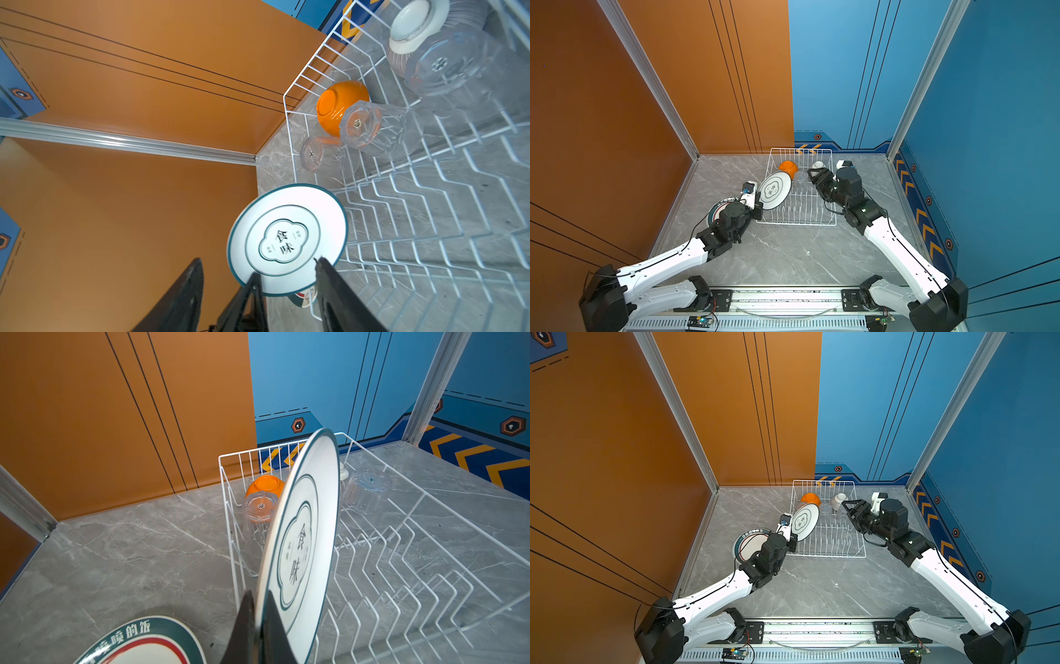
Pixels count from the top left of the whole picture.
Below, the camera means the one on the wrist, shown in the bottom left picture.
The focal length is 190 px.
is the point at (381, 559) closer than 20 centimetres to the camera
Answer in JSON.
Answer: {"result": false}
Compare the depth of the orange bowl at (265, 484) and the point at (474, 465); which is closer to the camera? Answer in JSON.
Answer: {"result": "orange bowl at (265, 484)"}
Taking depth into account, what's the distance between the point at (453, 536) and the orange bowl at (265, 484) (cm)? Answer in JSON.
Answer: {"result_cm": 39.2}
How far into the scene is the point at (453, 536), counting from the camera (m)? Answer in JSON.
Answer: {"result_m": 0.371}
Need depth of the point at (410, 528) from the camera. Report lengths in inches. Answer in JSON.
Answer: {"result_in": 14.9}
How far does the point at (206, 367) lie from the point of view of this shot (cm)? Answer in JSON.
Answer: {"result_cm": 42.4}
